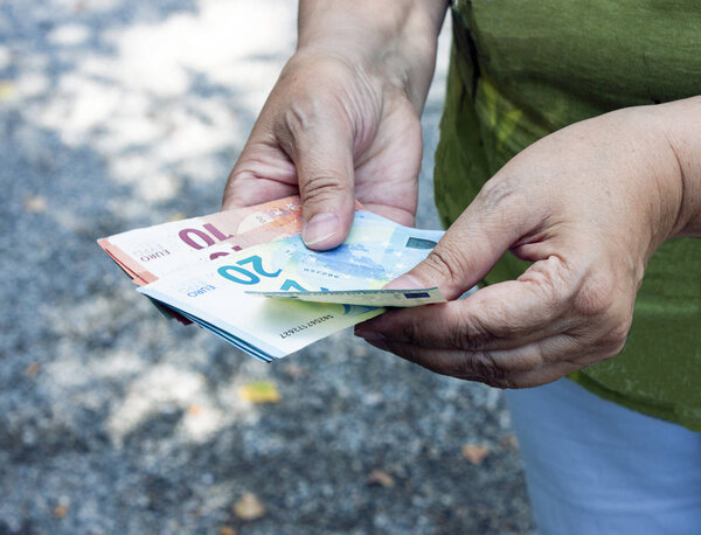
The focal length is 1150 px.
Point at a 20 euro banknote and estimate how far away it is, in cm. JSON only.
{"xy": [293, 273], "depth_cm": 47.4}
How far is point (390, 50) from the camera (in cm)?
53.4
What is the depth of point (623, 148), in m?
0.412
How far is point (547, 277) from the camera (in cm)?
40.5
